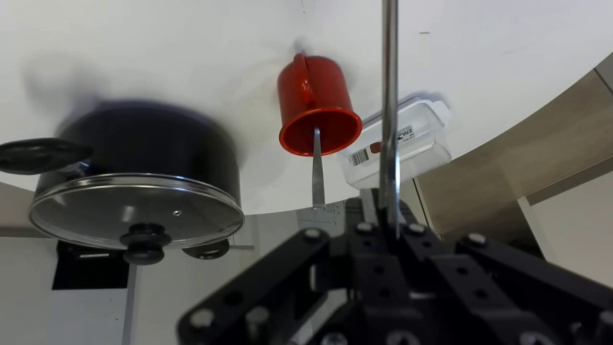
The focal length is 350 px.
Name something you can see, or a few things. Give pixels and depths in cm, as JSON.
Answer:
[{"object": "shiny metal serving utensil", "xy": [390, 96], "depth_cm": 13.9}]

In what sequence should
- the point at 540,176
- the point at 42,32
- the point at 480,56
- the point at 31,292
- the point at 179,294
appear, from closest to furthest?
the point at 42,32 < the point at 480,56 < the point at 31,292 < the point at 179,294 < the point at 540,176

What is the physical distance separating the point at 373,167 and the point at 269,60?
20.3 cm

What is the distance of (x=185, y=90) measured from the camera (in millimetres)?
402

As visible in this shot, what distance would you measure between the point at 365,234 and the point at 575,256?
3.585 m

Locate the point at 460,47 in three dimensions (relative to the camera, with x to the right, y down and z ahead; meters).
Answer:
(0.177, -0.143, 0.402)

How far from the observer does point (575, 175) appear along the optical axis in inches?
114.56

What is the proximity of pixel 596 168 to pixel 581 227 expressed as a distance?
1.620 ft

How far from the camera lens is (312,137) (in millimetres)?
416

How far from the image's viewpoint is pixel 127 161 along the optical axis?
353 millimetres

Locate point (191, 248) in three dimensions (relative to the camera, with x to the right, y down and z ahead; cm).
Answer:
(-19.0, 12.7, 58.3)

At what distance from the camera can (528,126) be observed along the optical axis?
2.111m

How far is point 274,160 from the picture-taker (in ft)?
1.853

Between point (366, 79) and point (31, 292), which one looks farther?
point (31, 292)

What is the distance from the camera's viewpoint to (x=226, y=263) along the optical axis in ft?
4.452

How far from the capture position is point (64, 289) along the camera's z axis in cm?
105.6

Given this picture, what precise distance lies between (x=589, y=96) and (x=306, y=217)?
1.696 metres

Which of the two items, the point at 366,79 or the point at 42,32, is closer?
the point at 42,32
